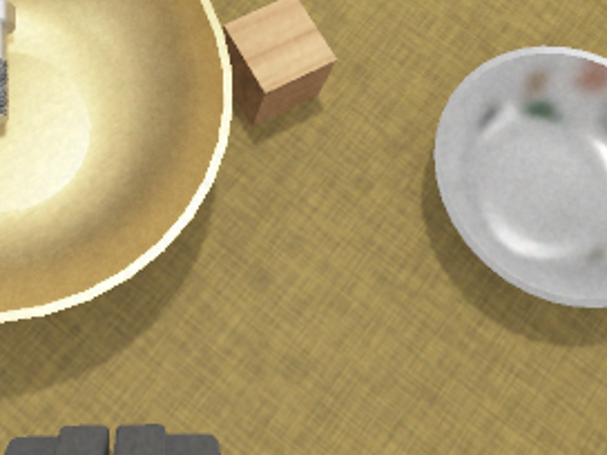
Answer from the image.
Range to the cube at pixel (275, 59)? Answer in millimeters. 344 millimeters, roughly.
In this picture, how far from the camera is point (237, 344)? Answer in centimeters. It's about 34.2 centimeters away.
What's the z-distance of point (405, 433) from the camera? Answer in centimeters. Estimated at 34.6 centimeters.
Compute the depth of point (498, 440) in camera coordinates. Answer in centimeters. It's roughly 35.2 centimeters from the lens.
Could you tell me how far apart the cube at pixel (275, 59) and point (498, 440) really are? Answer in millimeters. I get 163 millimeters.
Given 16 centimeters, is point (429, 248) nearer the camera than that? No.
